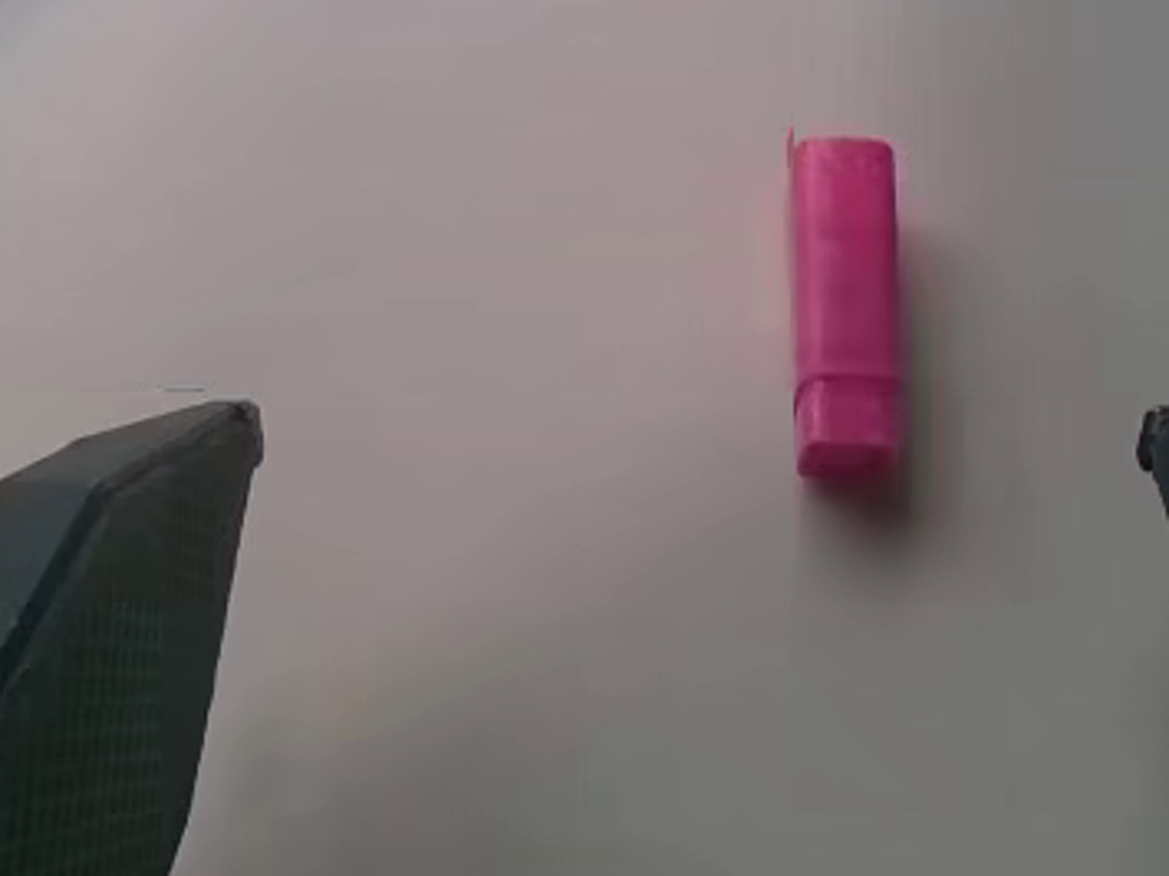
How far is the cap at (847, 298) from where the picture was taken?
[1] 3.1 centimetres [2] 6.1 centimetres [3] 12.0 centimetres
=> [3] 12.0 centimetres
